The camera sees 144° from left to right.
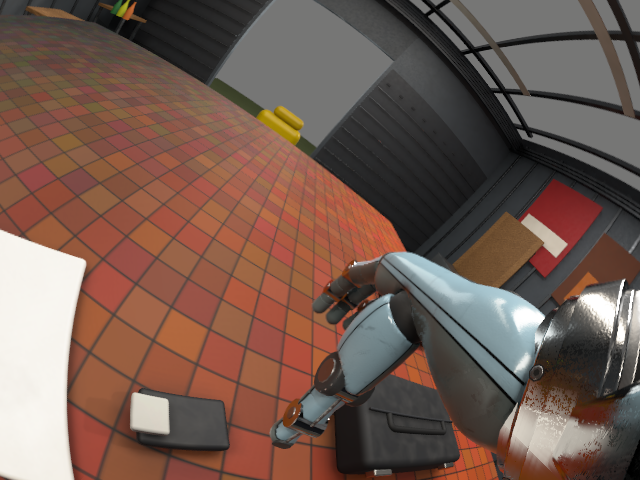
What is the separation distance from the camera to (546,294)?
258.8cm

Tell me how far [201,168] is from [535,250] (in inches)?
172.77

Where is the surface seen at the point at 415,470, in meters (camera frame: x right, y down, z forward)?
(0.220, 0.532, 0.387)

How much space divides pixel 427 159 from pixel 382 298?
5341 millimetres

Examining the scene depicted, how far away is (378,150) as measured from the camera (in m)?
4.635

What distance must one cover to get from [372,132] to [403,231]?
2.316m

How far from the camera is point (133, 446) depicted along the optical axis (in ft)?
0.609

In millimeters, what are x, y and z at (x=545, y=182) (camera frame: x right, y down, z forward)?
(4183, -1067, 3333)

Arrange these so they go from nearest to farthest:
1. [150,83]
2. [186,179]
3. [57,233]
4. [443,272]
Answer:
[443,272] < [57,233] < [186,179] < [150,83]

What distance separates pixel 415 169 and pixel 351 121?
1627 millimetres

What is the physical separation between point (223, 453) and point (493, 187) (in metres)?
5.957

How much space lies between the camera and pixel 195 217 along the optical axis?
0.611 metres

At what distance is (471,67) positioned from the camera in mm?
3653

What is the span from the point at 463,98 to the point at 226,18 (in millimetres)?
4847

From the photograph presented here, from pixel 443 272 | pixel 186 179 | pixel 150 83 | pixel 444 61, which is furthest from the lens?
pixel 444 61

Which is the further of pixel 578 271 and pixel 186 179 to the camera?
pixel 578 271

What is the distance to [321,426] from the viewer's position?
10.9 centimetres

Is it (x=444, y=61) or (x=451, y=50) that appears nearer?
(x=451, y=50)

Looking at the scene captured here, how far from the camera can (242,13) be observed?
3197 mm

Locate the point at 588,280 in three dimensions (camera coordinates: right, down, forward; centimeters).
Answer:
(359.2, 54.2, 200.9)

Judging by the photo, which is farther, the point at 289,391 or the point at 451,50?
the point at 451,50

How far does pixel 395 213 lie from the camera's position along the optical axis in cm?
531.8

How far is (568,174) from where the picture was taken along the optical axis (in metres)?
2.845
